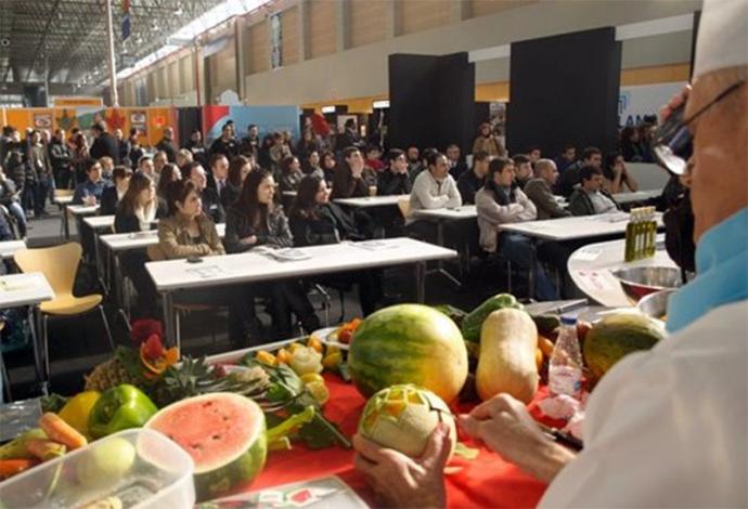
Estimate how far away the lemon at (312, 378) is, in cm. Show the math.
Edges: (301, 378), (323, 377)
Real size ~ 5.0 cm
Size in the image = sqrt((323 - 301)**2 + (378 - 377)**2) = 22 px
Focal length ~ 670 px
Depth = focal length * real size / size in the image = 670 * 5.0 / 22 = 152.3 cm
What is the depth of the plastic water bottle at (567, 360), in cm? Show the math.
Edges: (572, 315), (562, 394)
Real size ~ 18.2 cm
Size in the image = sqrt((572 - 562)**2 + (394 - 315)**2) = 80 px
Depth = focal length * real size / size in the image = 670 * 18.2 / 80 = 152.4 cm
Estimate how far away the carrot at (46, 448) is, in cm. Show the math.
Edges: (25, 441), (62, 454)
Real size ~ 6.6 cm
Size in the image = sqrt((62 - 25)**2 + (454 - 441)**2) = 39 px
Depth = focal length * real size / size in the image = 670 * 6.6 / 39 = 113.4 cm
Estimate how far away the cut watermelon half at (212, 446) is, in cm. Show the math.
Edges: (180, 400), (243, 490)
Real size ~ 19.1 cm
Size in the image = sqrt((243 - 180)**2 + (490 - 400)**2) = 110 px
Depth = focal length * real size / size in the image = 670 * 19.1 / 110 = 116.3 cm
